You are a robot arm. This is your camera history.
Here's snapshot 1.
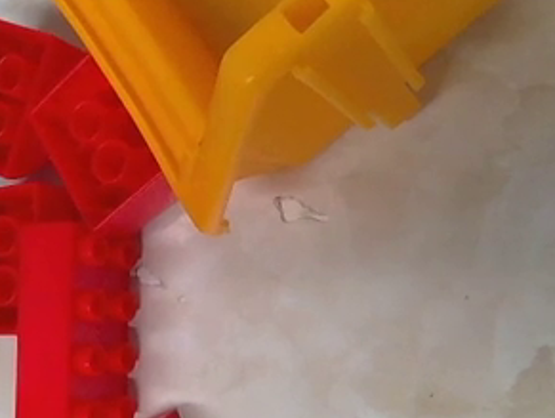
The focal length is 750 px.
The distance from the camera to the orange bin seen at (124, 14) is 20 centimetres.
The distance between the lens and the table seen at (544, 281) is 19 centimetres.
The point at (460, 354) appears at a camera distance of 20 centimetres.
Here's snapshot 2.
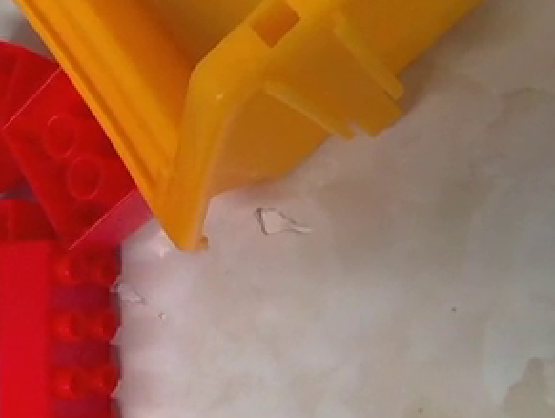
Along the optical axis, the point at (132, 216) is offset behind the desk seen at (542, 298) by 3 centimetres.
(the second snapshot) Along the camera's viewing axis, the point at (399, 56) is 18 centimetres out.
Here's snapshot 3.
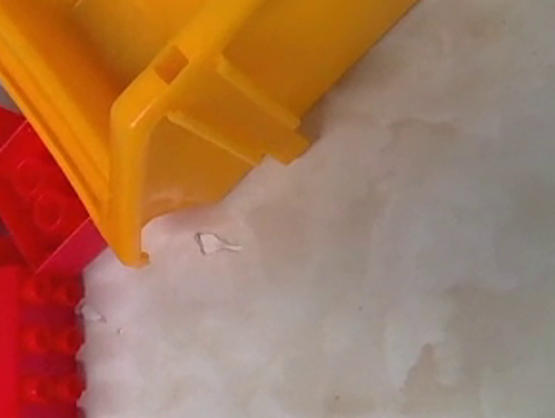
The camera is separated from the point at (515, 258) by 21 centimetres.
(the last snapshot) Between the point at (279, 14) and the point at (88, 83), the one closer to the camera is the point at (279, 14).
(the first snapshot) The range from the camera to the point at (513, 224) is 20 centimetres.
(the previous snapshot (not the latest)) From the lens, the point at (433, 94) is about 20 centimetres away.
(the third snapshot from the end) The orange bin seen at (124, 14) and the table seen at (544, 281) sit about 12 centimetres from each other.
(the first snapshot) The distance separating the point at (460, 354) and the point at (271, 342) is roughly 5 centimetres.
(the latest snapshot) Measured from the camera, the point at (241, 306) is 23 centimetres away.
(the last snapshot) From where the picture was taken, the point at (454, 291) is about 21 centimetres away.
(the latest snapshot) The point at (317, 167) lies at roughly 23 centimetres from the camera.
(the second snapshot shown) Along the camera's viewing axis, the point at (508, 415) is 18 centimetres out.
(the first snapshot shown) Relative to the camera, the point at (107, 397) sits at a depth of 22 centimetres.
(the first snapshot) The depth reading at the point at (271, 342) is 21 centimetres.
